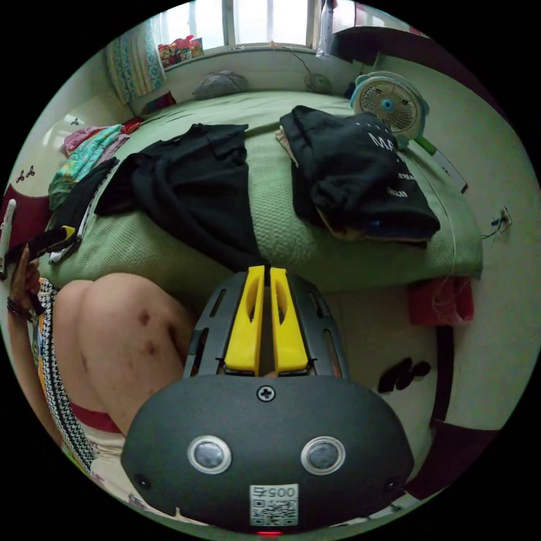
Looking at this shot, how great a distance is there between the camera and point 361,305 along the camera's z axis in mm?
718

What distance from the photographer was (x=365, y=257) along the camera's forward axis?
9.92 inches

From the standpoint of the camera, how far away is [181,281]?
0.26 meters

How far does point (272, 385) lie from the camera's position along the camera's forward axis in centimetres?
4.7

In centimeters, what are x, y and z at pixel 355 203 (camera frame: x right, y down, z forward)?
(10.0, -8.5, 16.1)

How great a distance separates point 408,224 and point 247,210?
0.27 meters

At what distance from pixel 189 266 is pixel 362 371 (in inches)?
32.91

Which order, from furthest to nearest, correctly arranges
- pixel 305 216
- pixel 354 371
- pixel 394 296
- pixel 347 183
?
pixel 394 296, pixel 354 371, pixel 305 216, pixel 347 183

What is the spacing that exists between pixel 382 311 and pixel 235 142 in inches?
37.37

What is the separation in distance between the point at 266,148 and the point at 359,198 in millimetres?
292

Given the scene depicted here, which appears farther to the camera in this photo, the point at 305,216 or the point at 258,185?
the point at 258,185

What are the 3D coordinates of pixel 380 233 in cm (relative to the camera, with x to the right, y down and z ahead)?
(14.6, -5.6, 18.0)

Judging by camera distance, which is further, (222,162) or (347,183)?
(222,162)

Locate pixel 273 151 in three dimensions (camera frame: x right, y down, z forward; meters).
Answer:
(0.002, -0.294, 0.310)

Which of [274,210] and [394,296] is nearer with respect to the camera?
[274,210]

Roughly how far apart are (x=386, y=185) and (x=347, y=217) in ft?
0.41

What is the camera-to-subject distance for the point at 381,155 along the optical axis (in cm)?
19.5

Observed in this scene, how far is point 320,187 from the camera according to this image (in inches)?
7.13

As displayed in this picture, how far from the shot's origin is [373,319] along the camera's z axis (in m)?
0.69

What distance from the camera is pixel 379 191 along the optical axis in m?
0.18

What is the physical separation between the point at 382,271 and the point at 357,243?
9.0cm

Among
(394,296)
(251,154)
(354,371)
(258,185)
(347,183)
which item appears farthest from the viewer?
(394,296)

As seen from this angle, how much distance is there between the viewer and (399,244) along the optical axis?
247mm
